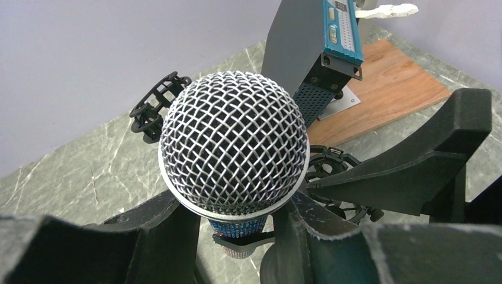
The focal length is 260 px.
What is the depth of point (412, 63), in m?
0.579
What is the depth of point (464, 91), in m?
0.097
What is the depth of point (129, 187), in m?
0.545
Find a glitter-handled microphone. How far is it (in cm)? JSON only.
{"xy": [234, 154], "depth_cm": 8.0}
